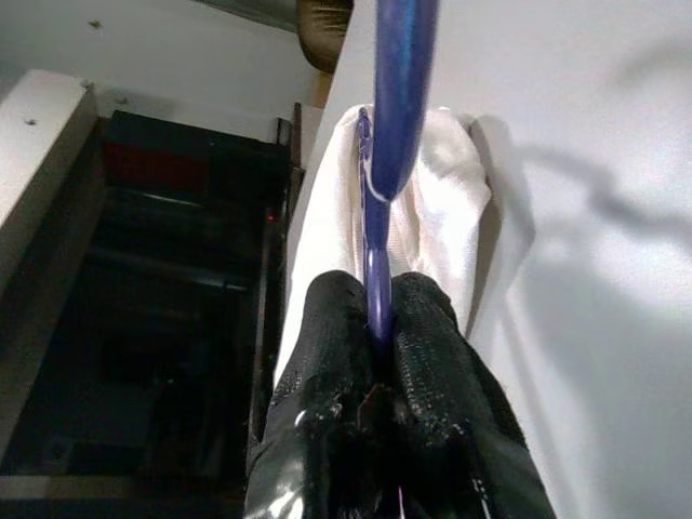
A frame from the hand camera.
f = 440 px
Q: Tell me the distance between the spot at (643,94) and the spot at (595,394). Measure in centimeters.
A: Approx. 9.6 centimeters.
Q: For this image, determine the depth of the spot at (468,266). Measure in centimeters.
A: Approx. 21.0 centimeters.
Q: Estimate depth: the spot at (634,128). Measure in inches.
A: Approx. 5.5 inches.
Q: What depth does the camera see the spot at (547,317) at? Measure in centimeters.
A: Approx. 16.5 centimeters.
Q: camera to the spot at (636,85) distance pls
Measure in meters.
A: Approx. 0.140 meters.
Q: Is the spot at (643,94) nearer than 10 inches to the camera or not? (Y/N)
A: Y.
